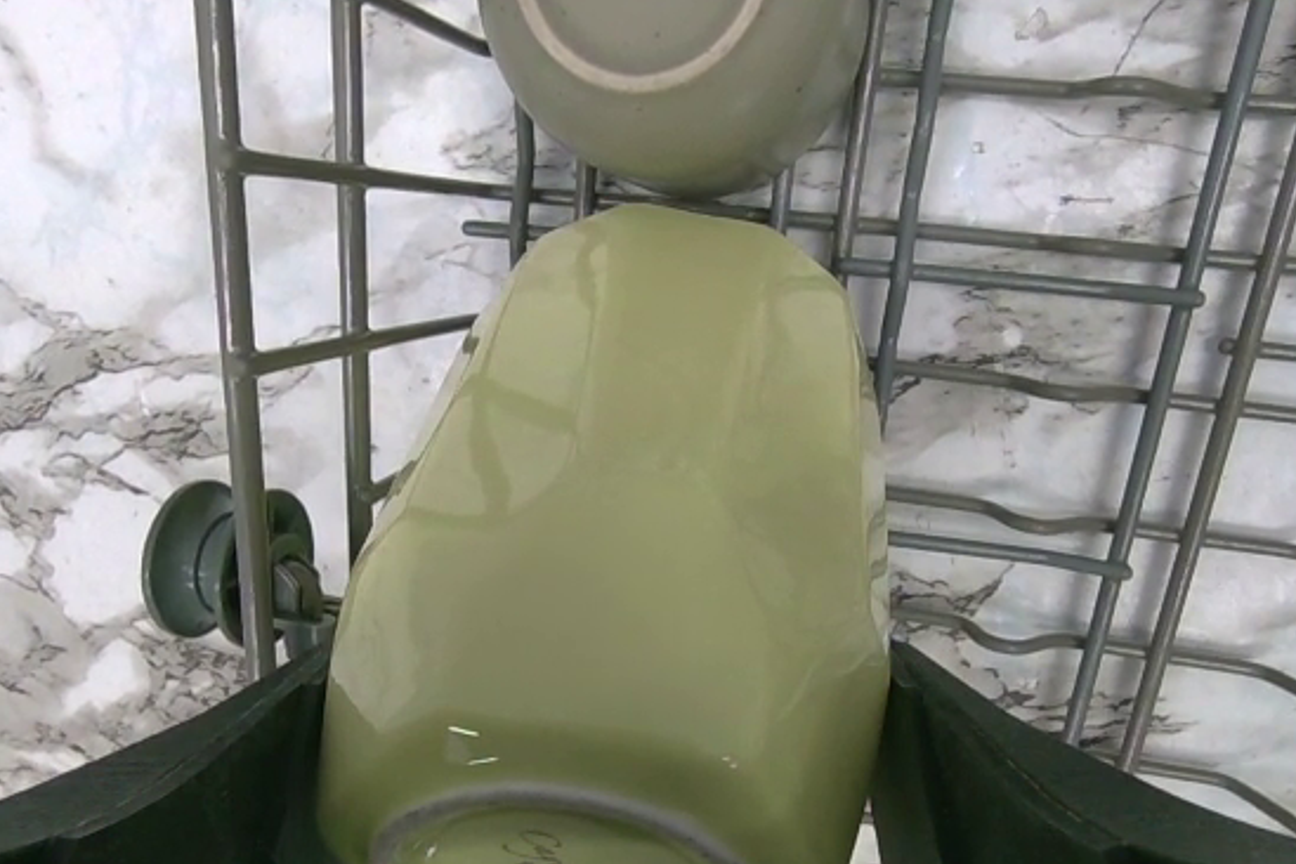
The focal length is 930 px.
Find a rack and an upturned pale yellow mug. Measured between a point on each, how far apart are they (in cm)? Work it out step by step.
Rack: pixel (251, 442), depth ≈ 14.2 cm
Upturned pale yellow mug: pixel (629, 584), depth ≈ 10.0 cm
Gap in the image plane ≈ 6.3 cm
Depth gap = 14.2 - 10.0 = 4.2 cm
Straight-line distance = √(gap in the image plane² + depth gap²) = √(6.3² + 4.2²) = 7.6 cm
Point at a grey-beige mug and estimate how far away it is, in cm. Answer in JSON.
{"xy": [676, 53], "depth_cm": 13.6}
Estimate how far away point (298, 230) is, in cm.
23.0
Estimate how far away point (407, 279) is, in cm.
22.7
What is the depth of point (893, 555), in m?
0.223
